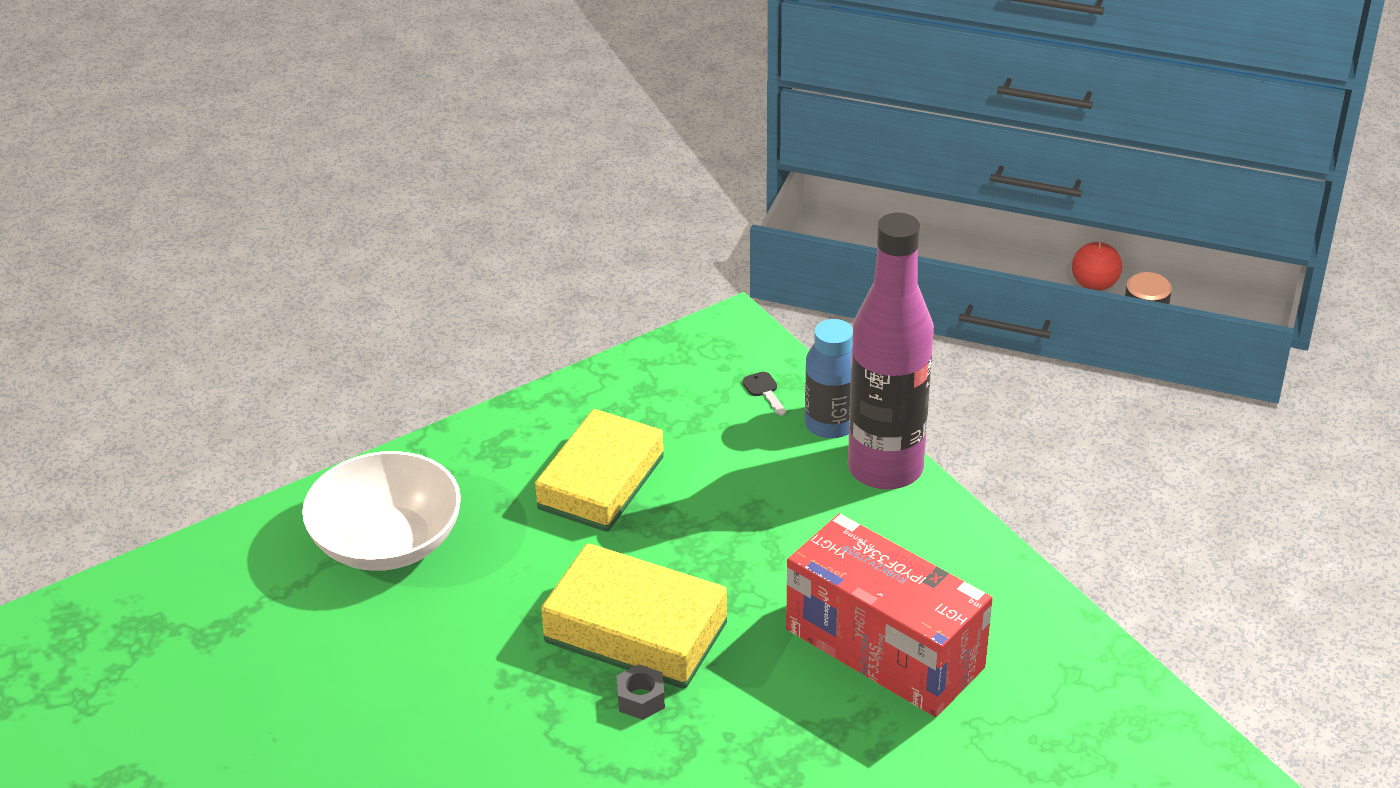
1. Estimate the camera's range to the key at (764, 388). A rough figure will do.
1.7 m
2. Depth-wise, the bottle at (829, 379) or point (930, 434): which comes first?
the bottle at (829, 379)
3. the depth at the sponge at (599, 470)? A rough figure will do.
1.6 m
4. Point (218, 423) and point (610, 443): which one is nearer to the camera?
point (610, 443)
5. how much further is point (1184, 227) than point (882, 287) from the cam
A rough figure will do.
1.6 m
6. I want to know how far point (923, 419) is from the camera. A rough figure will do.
1.6 m
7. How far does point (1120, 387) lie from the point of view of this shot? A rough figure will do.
3.2 m
